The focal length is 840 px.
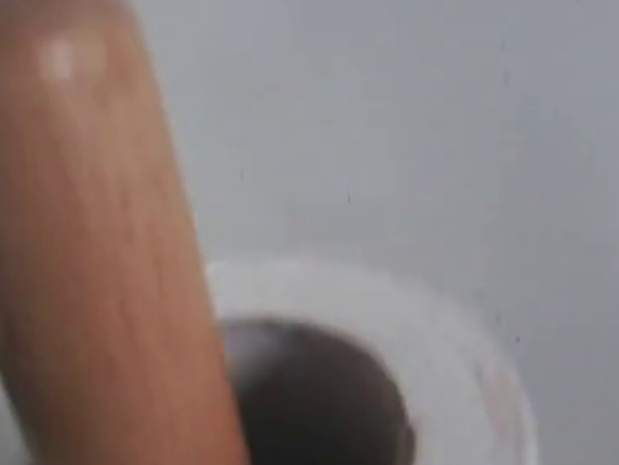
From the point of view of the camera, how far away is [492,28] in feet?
0.991

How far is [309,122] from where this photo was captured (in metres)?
0.368

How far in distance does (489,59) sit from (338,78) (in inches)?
2.63

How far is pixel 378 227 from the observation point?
0.377 meters

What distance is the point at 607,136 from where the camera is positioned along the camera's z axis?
298 mm

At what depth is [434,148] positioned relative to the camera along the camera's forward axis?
1.117ft

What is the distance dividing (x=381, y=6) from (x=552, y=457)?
21.7 cm

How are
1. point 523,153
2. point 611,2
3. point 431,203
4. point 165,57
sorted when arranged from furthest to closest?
point 165,57, point 431,203, point 523,153, point 611,2

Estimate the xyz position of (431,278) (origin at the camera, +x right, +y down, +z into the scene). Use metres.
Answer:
(0.054, 0.021, 0.375)

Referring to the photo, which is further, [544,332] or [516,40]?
[544,332]

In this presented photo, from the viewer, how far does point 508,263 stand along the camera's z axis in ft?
1.144

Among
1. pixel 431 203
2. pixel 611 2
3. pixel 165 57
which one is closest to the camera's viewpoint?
pixel 611 2

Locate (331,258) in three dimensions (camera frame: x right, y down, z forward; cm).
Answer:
(1.1, 1.2, 40.2)

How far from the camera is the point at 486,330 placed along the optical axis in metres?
0.372

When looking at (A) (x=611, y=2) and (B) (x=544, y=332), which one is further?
(B) (x=544, y=332)

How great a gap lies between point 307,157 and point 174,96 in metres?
0.077

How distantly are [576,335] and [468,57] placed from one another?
0.405 ft

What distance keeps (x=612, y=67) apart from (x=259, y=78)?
0.495 ft

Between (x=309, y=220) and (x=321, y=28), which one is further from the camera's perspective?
(x=309, y=220)

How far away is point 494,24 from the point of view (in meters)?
0.301

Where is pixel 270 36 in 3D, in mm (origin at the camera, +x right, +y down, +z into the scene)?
(-17, -83, 357)

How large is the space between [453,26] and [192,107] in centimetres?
14.4

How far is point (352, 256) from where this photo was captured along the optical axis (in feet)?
1.293
